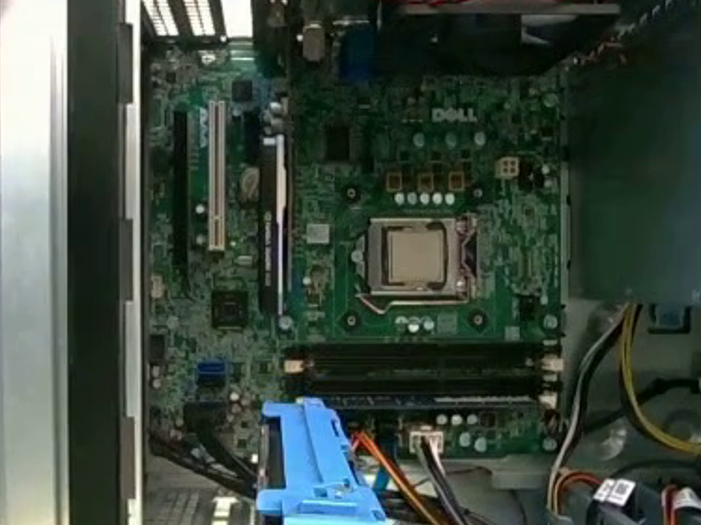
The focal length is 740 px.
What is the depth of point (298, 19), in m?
0.393
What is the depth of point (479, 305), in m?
0.435
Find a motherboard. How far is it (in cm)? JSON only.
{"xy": [354, 236], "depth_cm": 43.4}
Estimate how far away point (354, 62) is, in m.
0.416
